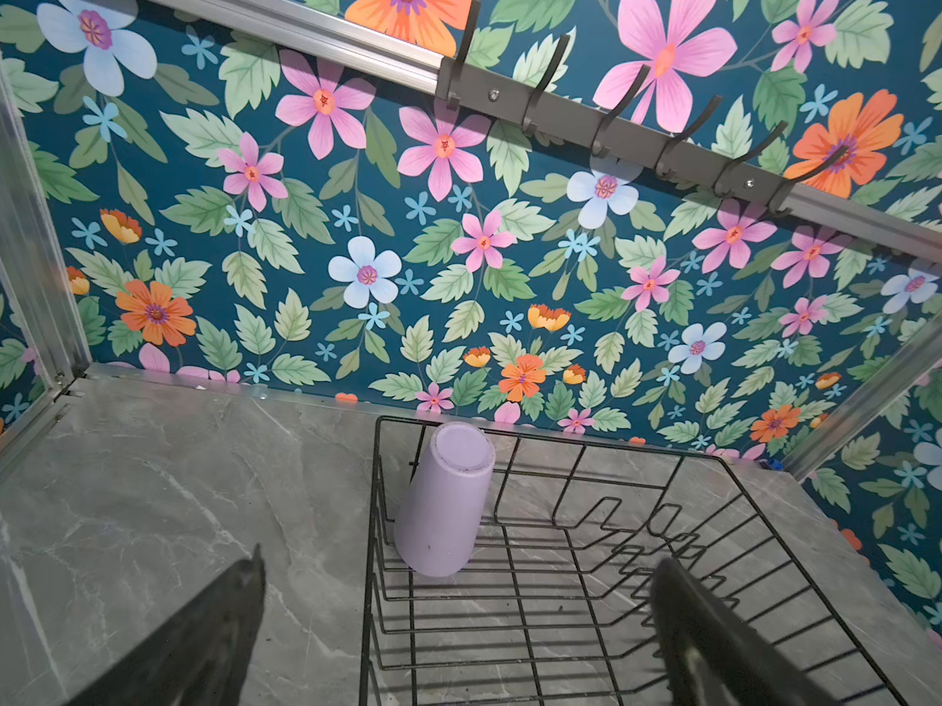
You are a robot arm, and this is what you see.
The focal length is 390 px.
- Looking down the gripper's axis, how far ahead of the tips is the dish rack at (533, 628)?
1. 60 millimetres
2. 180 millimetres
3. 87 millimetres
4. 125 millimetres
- 2.
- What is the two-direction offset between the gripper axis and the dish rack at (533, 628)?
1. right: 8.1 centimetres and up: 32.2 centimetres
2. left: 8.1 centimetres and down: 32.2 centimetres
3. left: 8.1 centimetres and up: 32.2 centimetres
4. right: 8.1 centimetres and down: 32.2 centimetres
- 4.
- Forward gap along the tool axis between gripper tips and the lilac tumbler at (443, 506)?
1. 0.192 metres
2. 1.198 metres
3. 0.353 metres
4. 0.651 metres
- 1.
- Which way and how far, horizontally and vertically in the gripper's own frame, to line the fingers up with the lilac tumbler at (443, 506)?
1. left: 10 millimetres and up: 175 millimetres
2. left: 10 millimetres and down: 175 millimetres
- 2.
